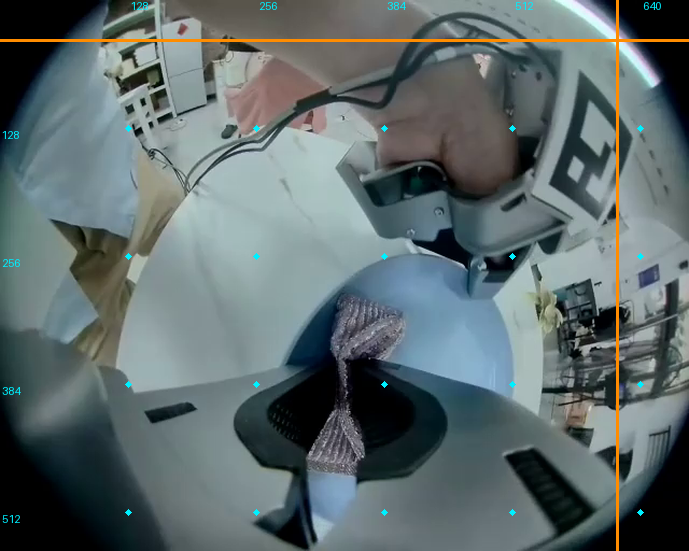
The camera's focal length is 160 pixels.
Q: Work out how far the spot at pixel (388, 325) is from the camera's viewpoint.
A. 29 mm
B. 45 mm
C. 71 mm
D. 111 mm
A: D. 111 mm
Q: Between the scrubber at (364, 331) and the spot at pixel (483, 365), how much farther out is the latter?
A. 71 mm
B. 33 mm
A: B. 33 mm
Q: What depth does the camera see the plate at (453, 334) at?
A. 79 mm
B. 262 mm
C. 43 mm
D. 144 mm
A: D. 144 mm
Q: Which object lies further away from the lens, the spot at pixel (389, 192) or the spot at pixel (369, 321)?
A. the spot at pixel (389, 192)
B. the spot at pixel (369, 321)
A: B. the spot at pixel (369, 321)
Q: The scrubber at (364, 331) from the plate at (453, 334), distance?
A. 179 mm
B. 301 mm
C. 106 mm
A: C. 106 mm
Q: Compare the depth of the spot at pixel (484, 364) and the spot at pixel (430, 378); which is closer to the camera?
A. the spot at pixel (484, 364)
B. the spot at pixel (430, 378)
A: B. the spot at pixel (430, 378)
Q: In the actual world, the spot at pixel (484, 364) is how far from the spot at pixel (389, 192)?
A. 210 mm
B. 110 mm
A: A. 210 mm
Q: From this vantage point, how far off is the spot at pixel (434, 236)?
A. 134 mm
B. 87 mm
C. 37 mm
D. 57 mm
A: B. 87 mm
